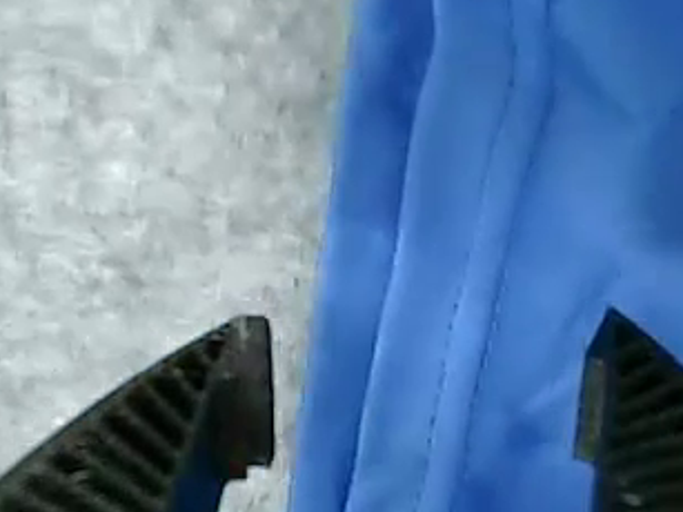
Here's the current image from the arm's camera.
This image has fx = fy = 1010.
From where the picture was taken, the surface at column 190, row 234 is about 18.2 cm away.
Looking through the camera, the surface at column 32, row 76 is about 17.0 cm away.
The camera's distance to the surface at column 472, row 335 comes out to 14.7 cm.
